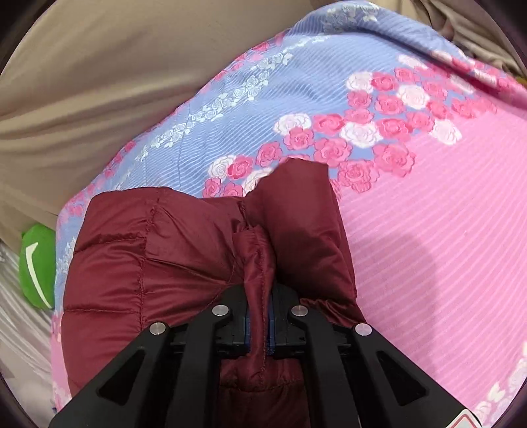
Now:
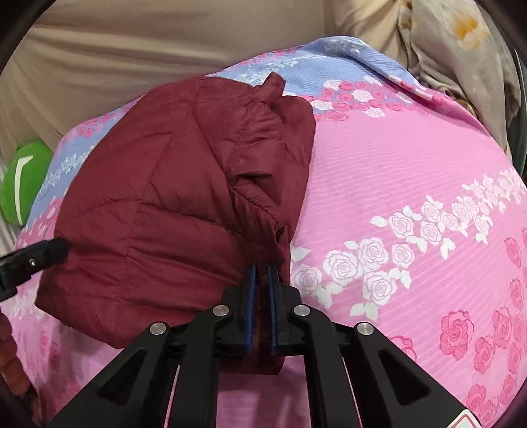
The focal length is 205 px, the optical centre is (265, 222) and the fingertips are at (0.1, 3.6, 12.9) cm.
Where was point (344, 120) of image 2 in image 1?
[412, 169]
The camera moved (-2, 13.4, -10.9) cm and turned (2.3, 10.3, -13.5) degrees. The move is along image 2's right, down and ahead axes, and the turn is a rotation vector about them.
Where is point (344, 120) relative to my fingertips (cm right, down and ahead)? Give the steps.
In image 1: (412, 169)
Lens distortion: too large to triangulate
Depth ≈ 24.9 cm
Right of the camera ≈ 11.2 cm
Down from the camera ≈ -14.5 cm
Offset = (right, down, depth) - fingertips = (11.2, -14.5, 24.9) - (0.1, 3.6, 12.9) = (11.1, -18.1, 12.0) cm
Between the fingers? no
